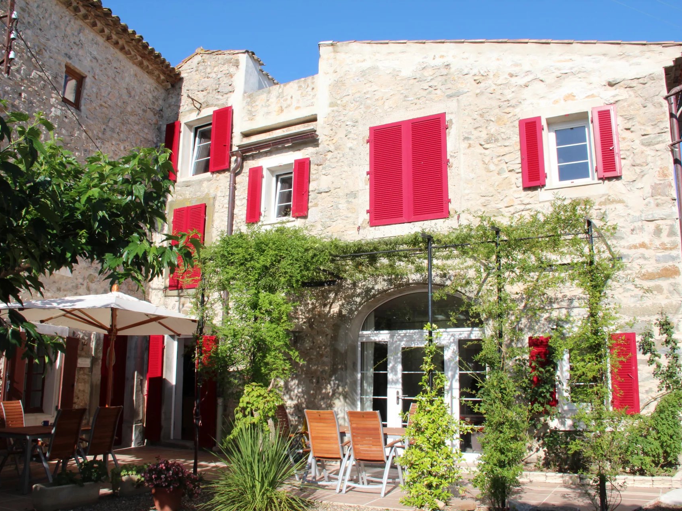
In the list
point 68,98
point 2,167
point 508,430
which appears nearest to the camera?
point 2,167

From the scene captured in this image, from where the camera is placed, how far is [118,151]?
10.1m

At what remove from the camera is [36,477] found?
6554 mm

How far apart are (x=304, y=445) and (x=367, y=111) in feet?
16.1

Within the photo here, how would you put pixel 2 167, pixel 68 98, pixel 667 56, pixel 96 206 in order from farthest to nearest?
pixel 68 98 → pixel 667 56 → pixel 96 206 → pixel 2 167

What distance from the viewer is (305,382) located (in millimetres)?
8503

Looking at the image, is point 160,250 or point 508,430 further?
point 508,430

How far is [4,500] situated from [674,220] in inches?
297

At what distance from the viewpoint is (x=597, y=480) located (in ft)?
18.4

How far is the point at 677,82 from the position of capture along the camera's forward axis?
724cm

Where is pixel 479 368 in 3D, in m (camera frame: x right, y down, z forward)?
(1.82, 1.48, 7.74)

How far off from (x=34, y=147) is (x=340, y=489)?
14.1 feet

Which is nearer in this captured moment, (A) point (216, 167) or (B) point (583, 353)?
(B) point (583, 353)

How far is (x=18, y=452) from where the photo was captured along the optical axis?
622cm

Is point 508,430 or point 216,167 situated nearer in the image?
point 508,430

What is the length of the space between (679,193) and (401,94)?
3.93 m

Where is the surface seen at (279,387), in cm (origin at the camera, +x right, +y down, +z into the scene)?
(-80, 173, 771)

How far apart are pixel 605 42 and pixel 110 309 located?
7.04 meters

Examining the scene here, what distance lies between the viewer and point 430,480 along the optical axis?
470 centimetres

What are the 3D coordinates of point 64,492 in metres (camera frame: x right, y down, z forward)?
(-2.41, 2.07, 5.12)

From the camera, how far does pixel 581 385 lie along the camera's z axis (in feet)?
18.8

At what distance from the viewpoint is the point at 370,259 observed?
26.4 ft

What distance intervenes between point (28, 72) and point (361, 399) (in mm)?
6839
